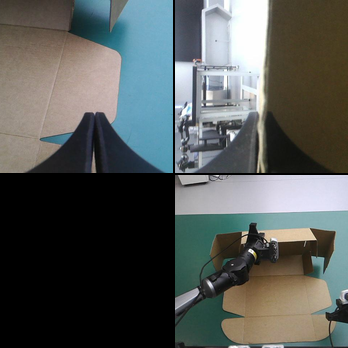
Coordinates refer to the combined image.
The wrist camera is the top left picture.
- range to the teal-green cover @ column 165, row 79 from gripper tips: 18.1 cm
- range to the box @ column 16, row 83 from gripper tips: 19.2 cm
